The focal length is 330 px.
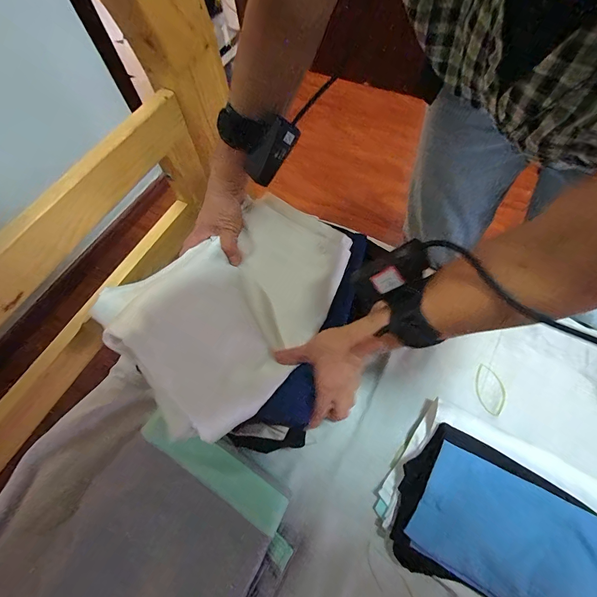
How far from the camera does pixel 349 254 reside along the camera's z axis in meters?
0.41

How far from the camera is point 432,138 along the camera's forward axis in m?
0.46

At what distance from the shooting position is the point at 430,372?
1.636 ft

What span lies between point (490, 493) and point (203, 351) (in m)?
0.36

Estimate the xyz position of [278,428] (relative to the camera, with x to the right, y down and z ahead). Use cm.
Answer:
(-2.2, 14.6, 37.5)

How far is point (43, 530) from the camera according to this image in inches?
16.60

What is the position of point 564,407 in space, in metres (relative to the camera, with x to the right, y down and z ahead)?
(0.386, 0.159, 0.475)

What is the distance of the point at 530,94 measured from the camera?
17.9cm

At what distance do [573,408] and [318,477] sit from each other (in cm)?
37.9

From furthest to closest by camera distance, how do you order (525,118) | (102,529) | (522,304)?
1. (102,529)
2. (522,304)
3. (525,118)

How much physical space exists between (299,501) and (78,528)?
0.920 ft

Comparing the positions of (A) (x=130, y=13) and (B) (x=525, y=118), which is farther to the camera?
(A) (x=130, y=13)

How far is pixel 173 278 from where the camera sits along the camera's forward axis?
391 millimetres

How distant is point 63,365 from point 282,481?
0.33 meters

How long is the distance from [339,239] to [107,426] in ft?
1.36

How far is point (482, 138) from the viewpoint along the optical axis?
1.339ft

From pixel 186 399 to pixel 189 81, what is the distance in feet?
1.26

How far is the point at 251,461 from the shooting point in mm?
463

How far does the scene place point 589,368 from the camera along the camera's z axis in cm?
48.6

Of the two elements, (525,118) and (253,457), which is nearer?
(525,118)

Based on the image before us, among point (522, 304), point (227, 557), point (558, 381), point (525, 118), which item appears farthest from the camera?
point (558, 381)

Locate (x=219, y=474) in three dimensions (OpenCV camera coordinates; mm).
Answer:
(-100, 223, 420)

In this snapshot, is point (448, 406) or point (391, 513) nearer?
point (391, 513)
